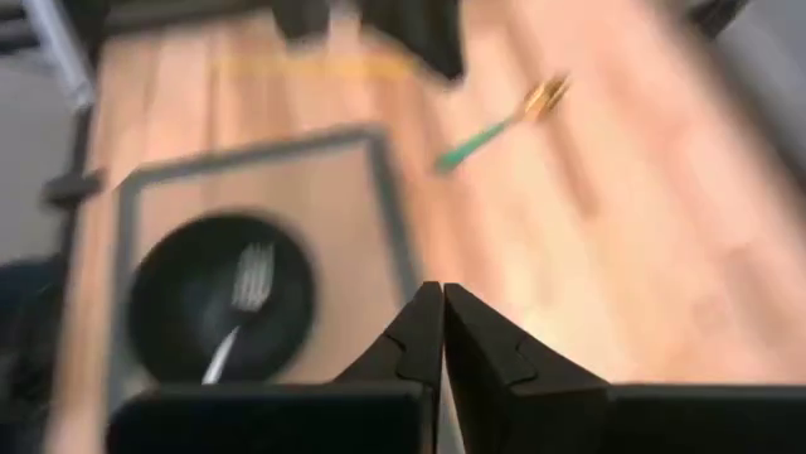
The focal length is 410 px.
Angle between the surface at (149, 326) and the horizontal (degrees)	61
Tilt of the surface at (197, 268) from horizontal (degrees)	56
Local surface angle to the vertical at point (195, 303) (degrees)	55
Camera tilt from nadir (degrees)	24
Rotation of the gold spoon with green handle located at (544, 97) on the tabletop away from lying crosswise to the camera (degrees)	39
